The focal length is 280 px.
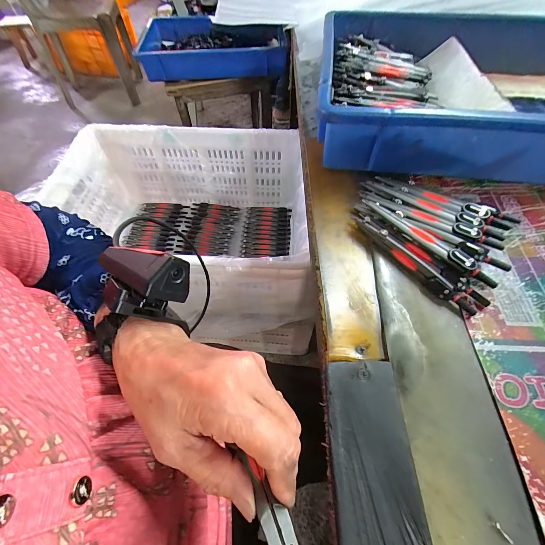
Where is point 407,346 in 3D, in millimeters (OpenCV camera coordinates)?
(105, 58, 216)

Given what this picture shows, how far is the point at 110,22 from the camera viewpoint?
1.202 metres

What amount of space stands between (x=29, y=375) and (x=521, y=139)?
0.431 meters

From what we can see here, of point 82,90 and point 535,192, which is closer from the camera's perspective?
point 535,192

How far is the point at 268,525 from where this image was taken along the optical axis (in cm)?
13.7

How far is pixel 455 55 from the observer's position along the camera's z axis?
391 millimetres

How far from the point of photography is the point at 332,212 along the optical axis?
0.981ft

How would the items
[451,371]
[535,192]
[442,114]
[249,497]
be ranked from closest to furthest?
[249,497] < [451,371] < [442,114] < [535,192]

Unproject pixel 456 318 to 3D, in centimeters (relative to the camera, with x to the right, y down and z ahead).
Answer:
(15.4, 3.8, 23.3)

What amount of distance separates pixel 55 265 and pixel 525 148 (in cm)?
45.6

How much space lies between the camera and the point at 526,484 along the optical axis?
17.2cm

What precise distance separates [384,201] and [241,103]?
1.453m

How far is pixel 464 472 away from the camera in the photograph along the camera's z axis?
178 mm

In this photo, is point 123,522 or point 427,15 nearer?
point 123,522

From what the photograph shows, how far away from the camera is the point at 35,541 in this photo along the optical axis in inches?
5.00

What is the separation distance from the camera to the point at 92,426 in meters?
0.170

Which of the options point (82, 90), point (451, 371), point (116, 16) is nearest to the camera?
point (451, 371)

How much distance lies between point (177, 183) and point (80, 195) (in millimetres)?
214

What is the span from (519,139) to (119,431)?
0.418m

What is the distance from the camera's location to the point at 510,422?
191mm

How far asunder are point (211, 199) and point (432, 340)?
2.125 feet

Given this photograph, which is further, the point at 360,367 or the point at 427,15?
the point at 427,15

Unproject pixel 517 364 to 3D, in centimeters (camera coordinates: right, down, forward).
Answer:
(18.6, 7.0, 21.2)
